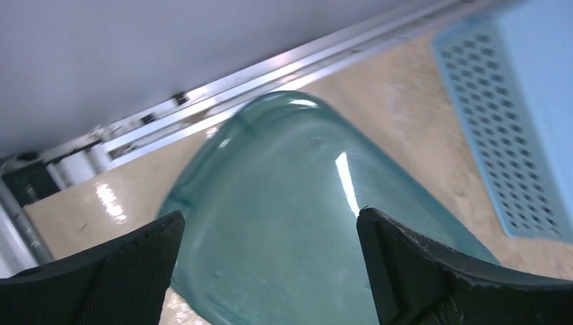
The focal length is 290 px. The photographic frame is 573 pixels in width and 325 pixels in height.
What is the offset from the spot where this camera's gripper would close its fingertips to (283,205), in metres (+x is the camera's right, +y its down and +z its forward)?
(0.000, 0.019, 0.169)

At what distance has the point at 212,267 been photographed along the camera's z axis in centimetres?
30.1

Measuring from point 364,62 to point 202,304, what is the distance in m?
0.321

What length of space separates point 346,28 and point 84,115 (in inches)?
11.51

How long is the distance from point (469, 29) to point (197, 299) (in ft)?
1.322

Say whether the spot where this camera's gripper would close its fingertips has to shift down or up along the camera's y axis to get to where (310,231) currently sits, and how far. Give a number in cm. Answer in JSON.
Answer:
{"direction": "down", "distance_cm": 4.9}

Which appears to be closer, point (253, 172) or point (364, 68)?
point (253, 172)

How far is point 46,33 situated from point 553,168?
43.8cm

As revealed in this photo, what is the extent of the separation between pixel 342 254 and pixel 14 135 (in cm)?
32.8

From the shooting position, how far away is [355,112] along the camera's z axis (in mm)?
336

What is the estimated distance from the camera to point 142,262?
102mm

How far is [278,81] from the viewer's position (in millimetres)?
326

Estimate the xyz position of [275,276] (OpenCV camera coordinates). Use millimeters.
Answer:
(-17, 121, 317)

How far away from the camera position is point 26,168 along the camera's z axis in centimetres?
27.0

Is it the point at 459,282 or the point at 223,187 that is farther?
the point at 223,187

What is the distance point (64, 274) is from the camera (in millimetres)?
69

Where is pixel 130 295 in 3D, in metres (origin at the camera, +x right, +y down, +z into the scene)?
(-0.053, 0.043, 0.094)

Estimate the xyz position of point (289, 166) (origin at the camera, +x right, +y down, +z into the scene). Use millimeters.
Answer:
(-1, 1, 318)

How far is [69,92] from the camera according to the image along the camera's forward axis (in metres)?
0.209

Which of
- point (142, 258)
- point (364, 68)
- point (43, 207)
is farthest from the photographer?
point (364, 68)

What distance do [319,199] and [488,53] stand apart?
0.235 meters

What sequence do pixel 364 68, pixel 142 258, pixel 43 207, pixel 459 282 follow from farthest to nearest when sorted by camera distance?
1. pixel 364 68
2. pixel 43 207
3. pixel 142 258
4. pixel 459 282

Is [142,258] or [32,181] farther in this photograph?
[32,181]

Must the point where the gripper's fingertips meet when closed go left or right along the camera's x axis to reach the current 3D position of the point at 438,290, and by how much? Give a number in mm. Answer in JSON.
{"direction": "right", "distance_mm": 46}

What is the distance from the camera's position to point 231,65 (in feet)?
0.991

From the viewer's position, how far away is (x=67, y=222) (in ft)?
0.884

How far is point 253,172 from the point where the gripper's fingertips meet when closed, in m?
0.165
